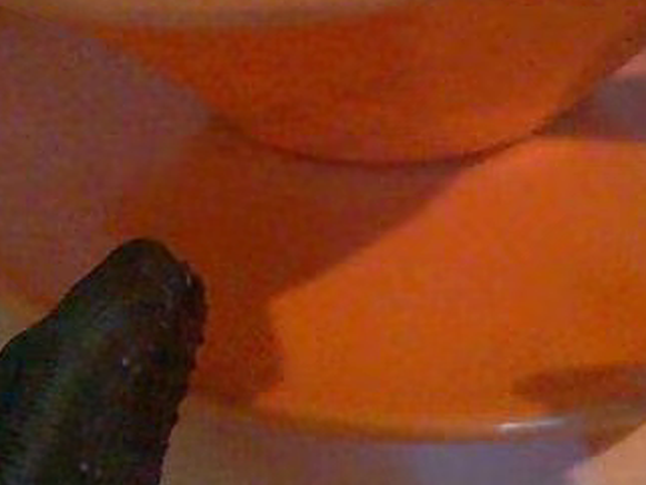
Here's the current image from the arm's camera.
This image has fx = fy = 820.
Q1. Give me the difference in range between the spot at <399, 216> and the spot at <149, 481>, the first being farther. (Unit: centimetres) Leave out the unit.
A1. 6.6

Q2. How far does the spot at <149, 481> sit from the plate at <401, 292>? (Unit: centimetres) Leave out the unit.
A2. 6.1

Q3. Compare the depth of the spot at <210, 302> and the spot at <127, 467>; which is closer to the camera?
A3. spot at <127, 467>

Q4. Judging from the image, how far is the spot at <465, 266> from the spot at <399, 216>? (Unit: centimetres) Leave out the unit.
A4. 1.8

